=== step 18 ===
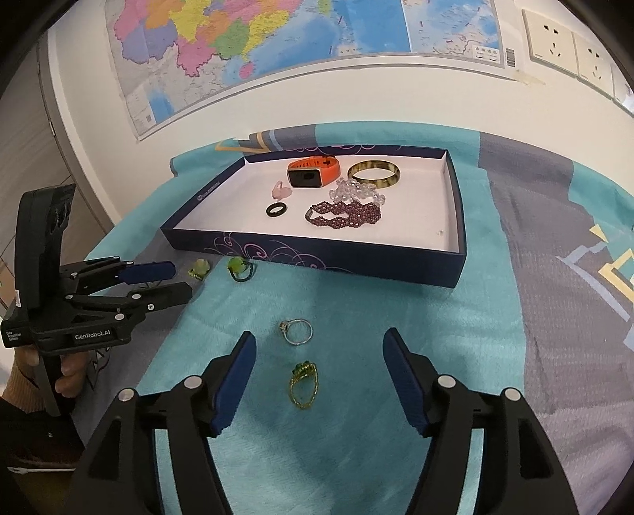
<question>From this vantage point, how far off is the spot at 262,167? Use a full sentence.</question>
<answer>By my estimate, the spot at 262,167 is 0.340 m from the camera.</answer>
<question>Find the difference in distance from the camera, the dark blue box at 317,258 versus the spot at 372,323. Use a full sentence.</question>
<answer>Behind the spot at 372,323, at a greater camera distance, sits the dark blue box at 317,258, by 0.029 m.</answer>
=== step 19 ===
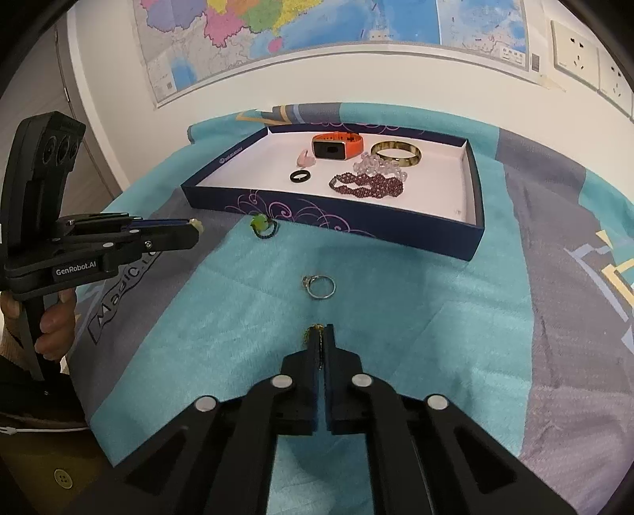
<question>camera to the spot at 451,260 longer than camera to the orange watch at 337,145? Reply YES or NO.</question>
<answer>NO</answer>
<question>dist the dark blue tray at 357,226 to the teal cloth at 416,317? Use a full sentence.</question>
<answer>The vector from the dark blue tray at 357,226 to the teal cloth at 416,317 has a length of 0.080 m.</answer>
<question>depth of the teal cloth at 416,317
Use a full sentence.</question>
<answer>By my estimate, the teal cloth at 416,317 is 0.132 m from the camera.</answer>
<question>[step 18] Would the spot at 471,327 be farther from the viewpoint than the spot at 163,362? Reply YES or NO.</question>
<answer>NO</answer>
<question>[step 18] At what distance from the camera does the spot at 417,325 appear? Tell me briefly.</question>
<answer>The spot at 417,325 is at a depth of 0.136 m.</answer>
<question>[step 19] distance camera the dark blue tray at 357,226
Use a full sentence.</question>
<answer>Seen from the camera, the dark blue tray at 357,226 lies at a depth of 0.176 m.</answer>
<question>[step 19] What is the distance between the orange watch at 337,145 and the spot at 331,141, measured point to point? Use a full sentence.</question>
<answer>distance from the orange watch at 337,145 to the spot at 331,141 is roughly 0.009 m</answer>
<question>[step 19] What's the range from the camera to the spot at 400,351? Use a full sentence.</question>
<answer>Along the camera's viewing axis, the spot at 400,351 is 0.121 m out.</answer>
